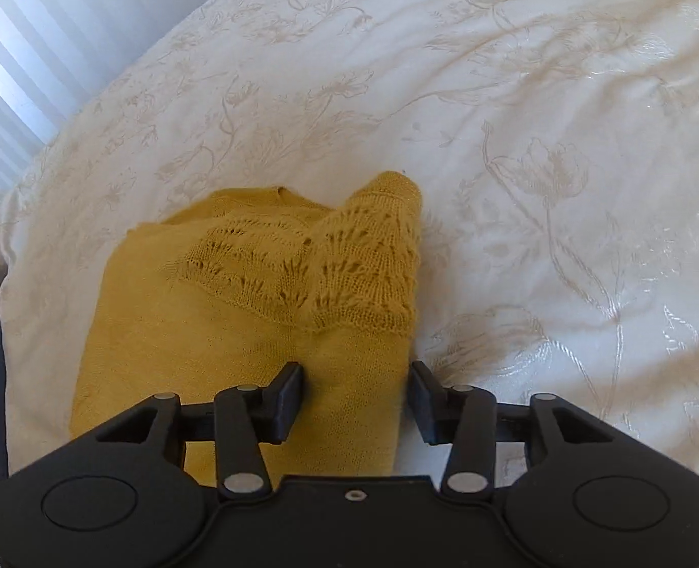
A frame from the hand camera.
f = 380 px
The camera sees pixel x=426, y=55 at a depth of 0.26 meters.
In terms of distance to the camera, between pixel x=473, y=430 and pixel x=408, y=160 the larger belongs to pixel x=408, y=160.
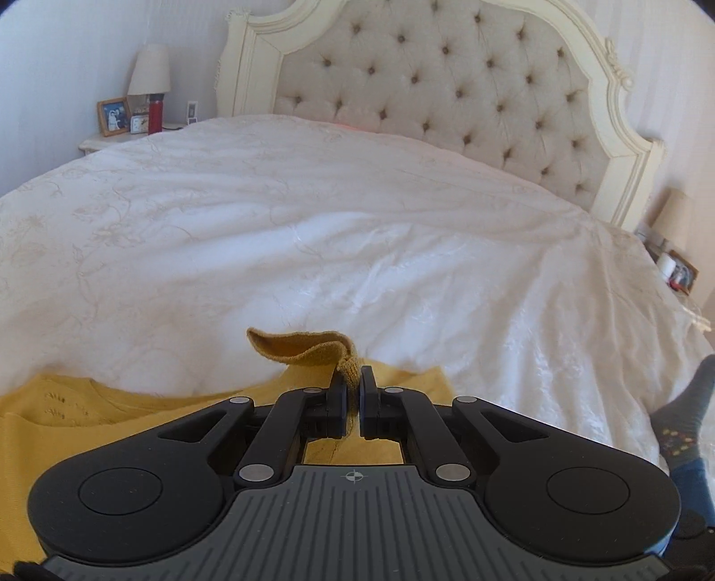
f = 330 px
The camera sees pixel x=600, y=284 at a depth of 0.57 meters.
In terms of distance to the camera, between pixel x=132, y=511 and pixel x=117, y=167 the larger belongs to pixel x=117, y=167.
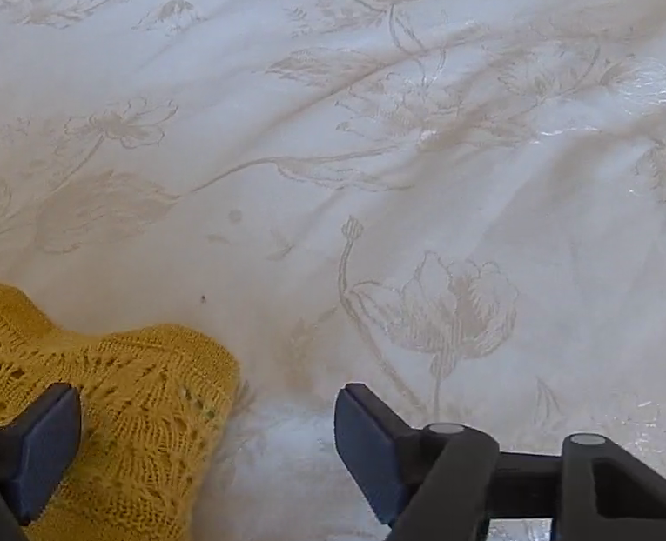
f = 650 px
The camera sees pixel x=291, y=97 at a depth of 0.30 meters.
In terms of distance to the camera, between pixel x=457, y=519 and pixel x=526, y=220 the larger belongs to pixel x=526, y=220.
